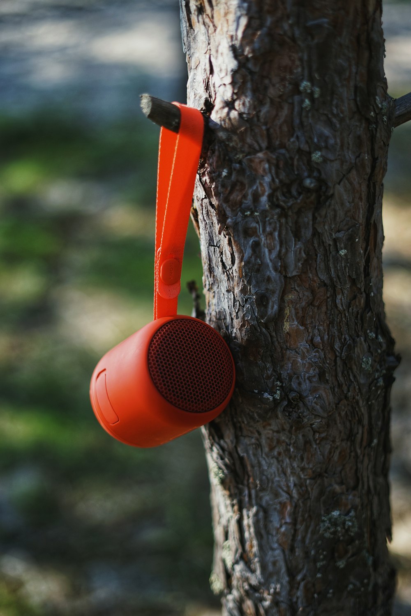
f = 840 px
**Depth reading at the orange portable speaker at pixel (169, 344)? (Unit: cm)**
The orange portable speaker at pixel (169, 344) lies at roughly 53.8 centimeters from the camera.

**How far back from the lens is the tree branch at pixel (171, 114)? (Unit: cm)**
From the lens, the tree branch at pixel (171, 114) is about 49.9 centimeters away.

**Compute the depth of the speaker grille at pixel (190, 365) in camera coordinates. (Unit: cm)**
From the viewpoint of this photo, the speaker grille at pixel (190, 365) is 53.7 centimeters away.

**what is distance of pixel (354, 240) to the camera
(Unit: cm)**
Pixel (354, 240) sits 53.2 centimeters from the camera.

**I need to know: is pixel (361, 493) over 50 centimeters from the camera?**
yes

